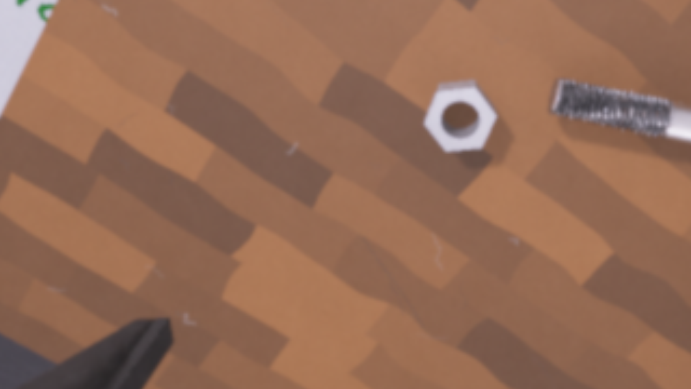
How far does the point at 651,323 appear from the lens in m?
0.216

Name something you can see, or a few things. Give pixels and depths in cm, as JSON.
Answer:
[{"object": "nut", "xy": [456, 135], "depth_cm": 19.4}]

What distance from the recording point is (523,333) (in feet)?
0.747

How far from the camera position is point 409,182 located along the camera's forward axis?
0.211m

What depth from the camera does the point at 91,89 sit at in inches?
8.60

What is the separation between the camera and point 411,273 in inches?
8.88

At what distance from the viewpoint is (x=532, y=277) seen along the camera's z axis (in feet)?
0.714
